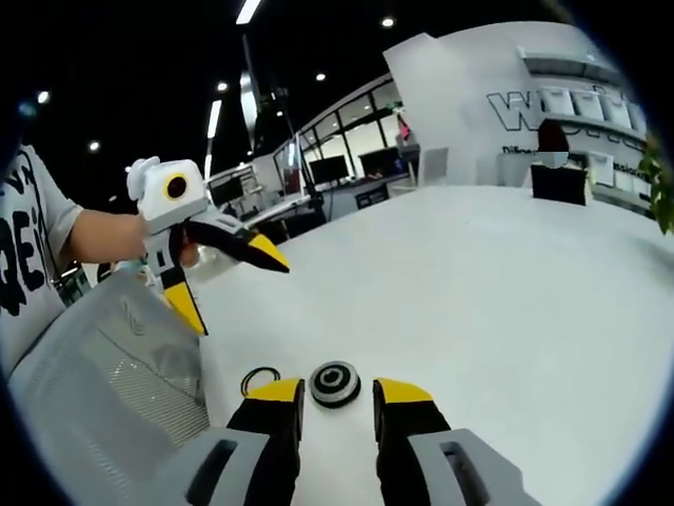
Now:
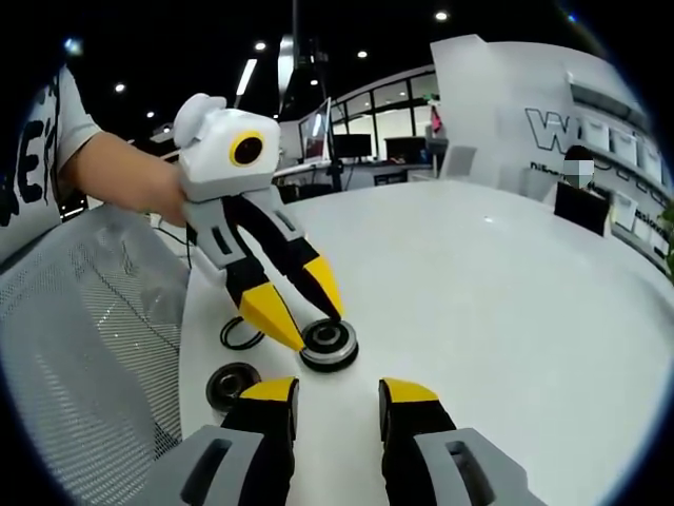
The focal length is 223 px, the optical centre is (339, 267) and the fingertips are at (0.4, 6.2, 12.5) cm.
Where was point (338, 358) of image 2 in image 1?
[342, 396]
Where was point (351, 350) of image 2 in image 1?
[353, 387]
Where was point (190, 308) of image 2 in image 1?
[206, 366]
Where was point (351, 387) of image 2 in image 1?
[355, 419]
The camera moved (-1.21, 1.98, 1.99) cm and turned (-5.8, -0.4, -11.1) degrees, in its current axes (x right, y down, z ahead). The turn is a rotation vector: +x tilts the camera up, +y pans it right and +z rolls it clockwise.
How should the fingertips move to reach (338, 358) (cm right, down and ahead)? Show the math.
In image 1: (342, 396)
Lens distortion: too large to triangulate
Depth by eye ≈ 13.7 cm
Right of the camera ≈ -0.1 cm
Down from the camera ≈ 5.9 cm
From the fingertips = (right, down, depth) - fingertips = (-0.1, 5.9, 13.7) - (0.4, 6.2, 12.5) = (-0.5, -0.3, 1.2) cm
Between the fingers? maybe
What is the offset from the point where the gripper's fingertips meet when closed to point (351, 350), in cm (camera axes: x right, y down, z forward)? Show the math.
In image 1: (353, 387)
Lens distortion: small
Corrected for the turn = (353, 387) rotated by (5.8, 0.4, 11.1) degrees = (334, 360)
Parallax in x = 334 - 351 = -17 px
Pixels from centre = 334 - 339 = -5 px
Depth = (focal length * move right - pixels from centre * move ahead) / parallax = (223 * (-1.21) - (-5) * 1.99) / (-17) = (-269.83 - (-9.95)) / (-17) = -259.88 / (-17) = 15.3 cm
Right of the camera ≈ 0.9 cm
Down from the camera ≈ 5.9 cm
From the fingertips = (right, down, depth) - fingertips = (0.9, 5.9, 15.3) - (0.4, 6.2, 12.5) = (0.5, -0.3, 2.8) cm
Between the fingers? no
